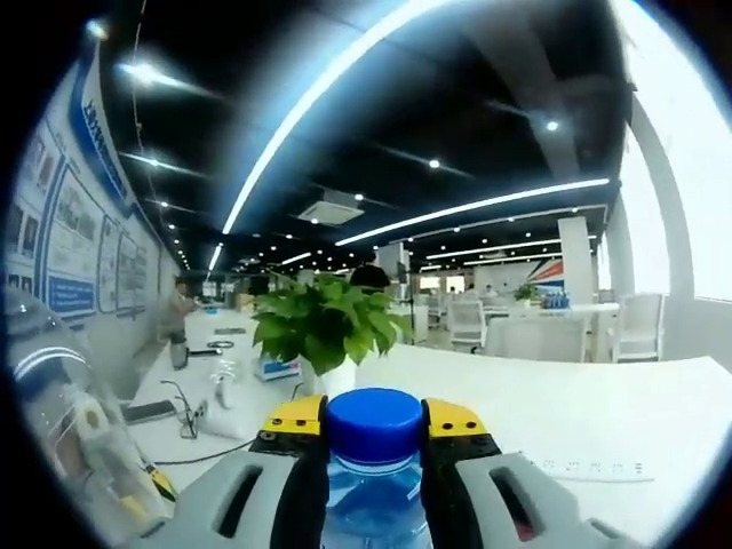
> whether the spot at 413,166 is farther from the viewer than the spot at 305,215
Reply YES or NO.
NO
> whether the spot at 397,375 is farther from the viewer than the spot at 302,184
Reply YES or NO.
NO
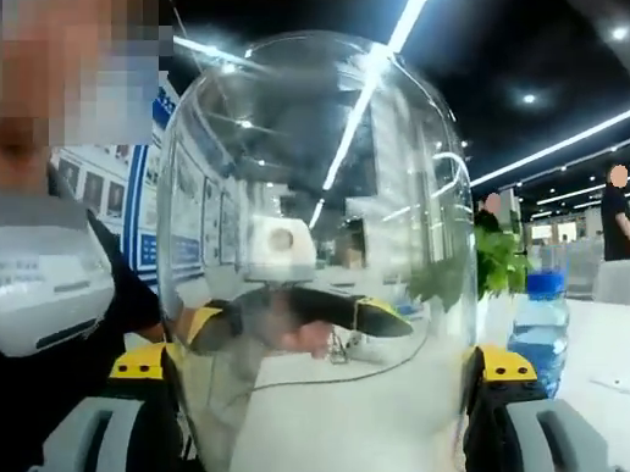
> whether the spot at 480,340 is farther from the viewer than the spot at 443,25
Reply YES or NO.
NO
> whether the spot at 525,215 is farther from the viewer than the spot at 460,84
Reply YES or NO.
YES
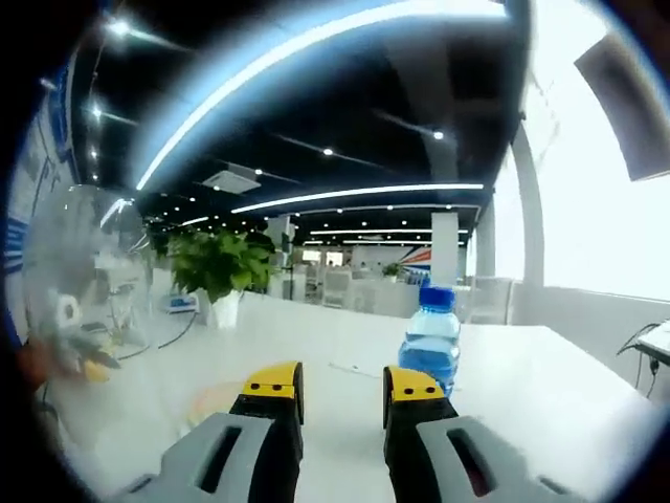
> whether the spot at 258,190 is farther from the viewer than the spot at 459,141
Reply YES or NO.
YES
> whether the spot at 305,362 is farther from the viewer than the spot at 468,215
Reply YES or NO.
NO
